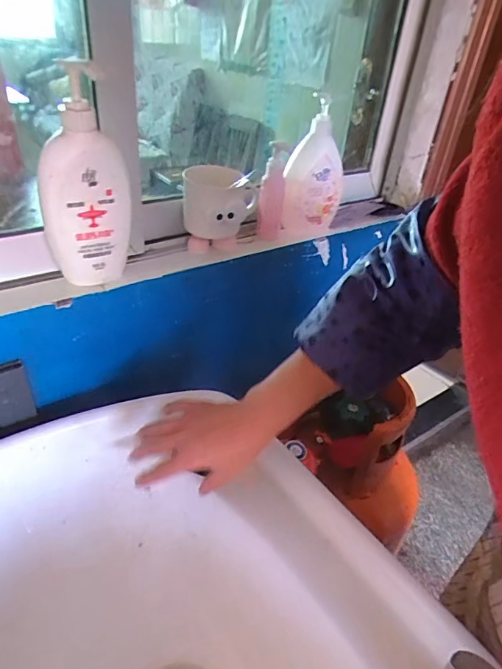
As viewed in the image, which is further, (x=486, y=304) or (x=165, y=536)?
(x=165, y=536)

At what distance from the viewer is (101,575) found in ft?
1.865

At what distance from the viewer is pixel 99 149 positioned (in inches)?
19.59

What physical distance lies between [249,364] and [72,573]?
0.398 metres

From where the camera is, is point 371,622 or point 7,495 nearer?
point 371,622

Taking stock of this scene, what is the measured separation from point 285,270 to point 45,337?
1.249 feet

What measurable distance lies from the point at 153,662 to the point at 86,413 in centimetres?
30.3

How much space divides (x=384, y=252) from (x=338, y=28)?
2.145 meters

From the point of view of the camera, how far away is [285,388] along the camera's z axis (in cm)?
44.7

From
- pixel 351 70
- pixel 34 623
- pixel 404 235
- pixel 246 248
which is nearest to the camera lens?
pixel 404 235

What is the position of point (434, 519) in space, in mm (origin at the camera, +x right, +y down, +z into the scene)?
(551, 554, 1358)

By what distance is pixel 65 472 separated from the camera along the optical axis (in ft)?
1.870

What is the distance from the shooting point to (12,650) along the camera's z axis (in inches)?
19.56

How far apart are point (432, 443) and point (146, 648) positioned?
131.5 cm

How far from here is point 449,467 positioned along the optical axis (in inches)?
59.99

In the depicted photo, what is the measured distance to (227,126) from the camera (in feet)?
8.899

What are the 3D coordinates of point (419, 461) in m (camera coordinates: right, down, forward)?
(0.576, 0.433, 1.550)

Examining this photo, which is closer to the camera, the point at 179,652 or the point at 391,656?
the point at 391,656

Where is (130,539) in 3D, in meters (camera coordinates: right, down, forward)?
(-0.158, 0.268, 0.593)

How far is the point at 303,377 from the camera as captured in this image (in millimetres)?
445

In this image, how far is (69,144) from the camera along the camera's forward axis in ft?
1.548

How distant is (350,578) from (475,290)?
366 mm

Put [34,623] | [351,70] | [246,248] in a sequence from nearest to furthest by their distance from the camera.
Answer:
1. [34,623]
2. [246,248]
3. [351,70]
